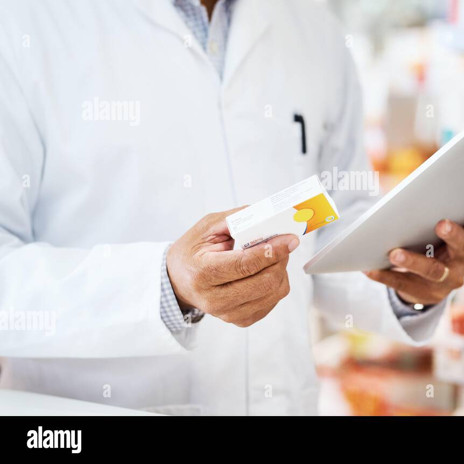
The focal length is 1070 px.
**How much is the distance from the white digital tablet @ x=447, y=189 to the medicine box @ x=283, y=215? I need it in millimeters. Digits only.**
205

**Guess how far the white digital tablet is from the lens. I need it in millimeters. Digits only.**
964

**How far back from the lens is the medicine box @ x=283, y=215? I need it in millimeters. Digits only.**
814

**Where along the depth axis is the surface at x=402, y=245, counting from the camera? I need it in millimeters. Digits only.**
1046

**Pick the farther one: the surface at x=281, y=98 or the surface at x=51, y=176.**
surface at x=281, y=98

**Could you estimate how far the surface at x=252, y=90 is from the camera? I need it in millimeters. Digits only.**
1172

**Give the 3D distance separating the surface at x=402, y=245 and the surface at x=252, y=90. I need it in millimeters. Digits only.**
260

